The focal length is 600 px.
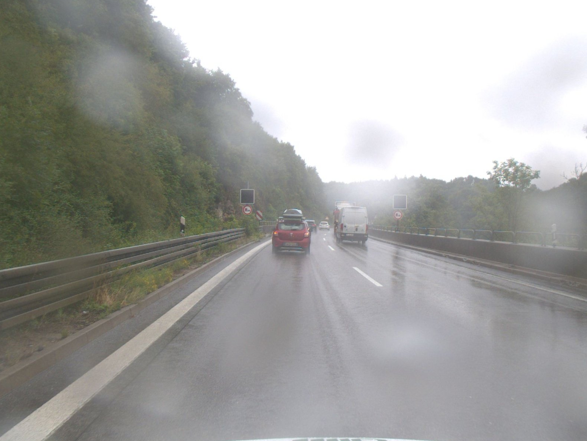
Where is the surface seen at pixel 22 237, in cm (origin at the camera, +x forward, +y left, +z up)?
(1062, 476, -27)

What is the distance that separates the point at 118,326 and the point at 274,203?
3852cm

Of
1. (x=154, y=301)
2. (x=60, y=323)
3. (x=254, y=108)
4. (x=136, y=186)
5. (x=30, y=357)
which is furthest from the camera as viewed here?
(x=254, y=108)

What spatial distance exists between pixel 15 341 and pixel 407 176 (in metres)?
42.9

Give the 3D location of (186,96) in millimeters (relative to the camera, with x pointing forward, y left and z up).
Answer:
(75574, 13435, 14814)

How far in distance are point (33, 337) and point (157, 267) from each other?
6.26 m

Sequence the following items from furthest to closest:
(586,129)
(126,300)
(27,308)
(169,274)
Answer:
(586,129), (169,274), (126,300), (27,308)

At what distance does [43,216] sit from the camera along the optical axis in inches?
467

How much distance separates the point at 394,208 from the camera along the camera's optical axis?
47.9 m

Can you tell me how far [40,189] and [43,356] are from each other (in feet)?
18.7

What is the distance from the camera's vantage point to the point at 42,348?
253 inches

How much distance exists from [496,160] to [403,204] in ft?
26.4

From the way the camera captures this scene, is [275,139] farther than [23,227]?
Yes

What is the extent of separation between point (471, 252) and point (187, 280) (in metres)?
15.3

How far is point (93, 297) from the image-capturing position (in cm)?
923

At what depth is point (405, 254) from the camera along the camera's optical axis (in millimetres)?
47764

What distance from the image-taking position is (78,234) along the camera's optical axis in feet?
43.4

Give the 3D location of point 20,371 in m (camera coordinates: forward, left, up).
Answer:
(5.58, 2.52, -1.32)

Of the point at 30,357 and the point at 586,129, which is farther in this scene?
the point at 586,129

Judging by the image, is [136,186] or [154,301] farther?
[136,186]

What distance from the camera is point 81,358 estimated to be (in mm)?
6693

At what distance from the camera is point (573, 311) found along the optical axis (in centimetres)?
1719

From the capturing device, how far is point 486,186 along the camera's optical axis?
43.7 m
